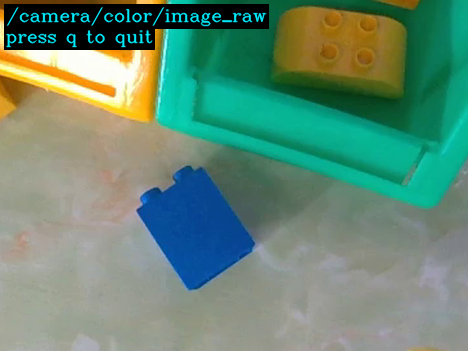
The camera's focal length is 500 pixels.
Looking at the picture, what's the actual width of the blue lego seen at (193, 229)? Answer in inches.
approx. 1.3 in
